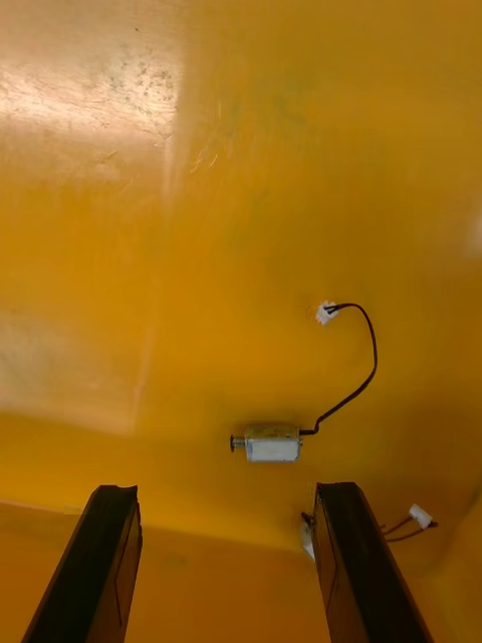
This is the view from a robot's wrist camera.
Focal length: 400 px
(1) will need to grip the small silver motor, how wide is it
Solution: 0.014 m
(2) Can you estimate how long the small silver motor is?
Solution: 0.029 m
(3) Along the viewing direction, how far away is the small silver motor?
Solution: 0.154 m
